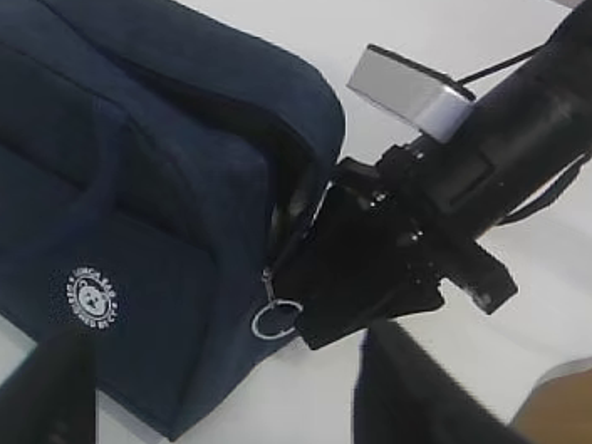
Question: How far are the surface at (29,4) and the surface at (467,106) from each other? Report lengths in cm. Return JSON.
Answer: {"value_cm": 22}

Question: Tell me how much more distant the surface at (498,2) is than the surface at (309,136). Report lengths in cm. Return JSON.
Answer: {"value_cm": 48}

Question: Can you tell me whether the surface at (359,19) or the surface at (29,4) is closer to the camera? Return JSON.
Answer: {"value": "surface at (29,4)"}

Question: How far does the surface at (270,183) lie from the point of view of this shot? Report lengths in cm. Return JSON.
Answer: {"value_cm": 40}

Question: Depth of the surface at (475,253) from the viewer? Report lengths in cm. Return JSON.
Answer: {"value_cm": 41}

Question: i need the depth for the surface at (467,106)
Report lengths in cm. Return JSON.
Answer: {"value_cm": 41}

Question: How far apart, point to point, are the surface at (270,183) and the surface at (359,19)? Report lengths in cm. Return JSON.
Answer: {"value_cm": 46}

